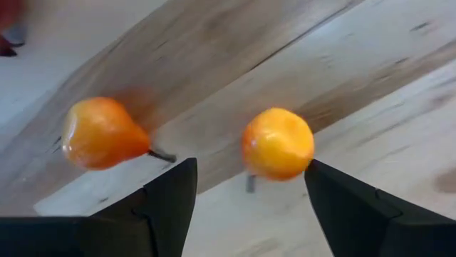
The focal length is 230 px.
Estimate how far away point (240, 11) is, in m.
0.100
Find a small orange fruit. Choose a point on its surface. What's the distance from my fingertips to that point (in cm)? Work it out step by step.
Where the fingertips would meet: pixel (251, 170), depth ≈ 11.0 cm
Small orange fruit: pixel (278, 138), depth ≈ 9.4 cm
Ahead = object depth - fingertip depth = 9.4 - 11.0 = -1.6 cm
Right of the fingertips ≈ 1.0 cm
Down from the fingertips ≈ -1.6 cm
Distance = sqrt(ahead^2 + right^2 + down^2) = sqrt((-1.6)^2 + 1.0^2 + (-1.6)^2) = 2.5 cm
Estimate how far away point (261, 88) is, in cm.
11.1
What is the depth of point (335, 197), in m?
0.078
